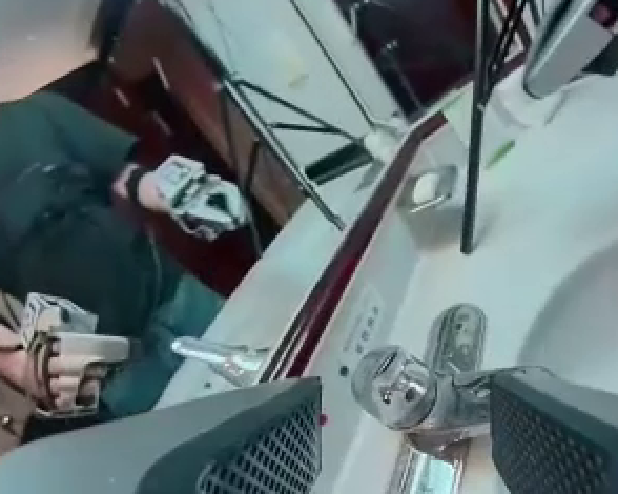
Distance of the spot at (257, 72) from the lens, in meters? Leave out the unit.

0.921

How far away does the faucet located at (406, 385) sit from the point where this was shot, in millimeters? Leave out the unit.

205

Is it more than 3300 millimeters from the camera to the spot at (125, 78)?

no

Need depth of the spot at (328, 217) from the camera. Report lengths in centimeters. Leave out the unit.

55.3

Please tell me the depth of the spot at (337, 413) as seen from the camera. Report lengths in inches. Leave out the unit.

11.9

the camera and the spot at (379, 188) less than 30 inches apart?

yes

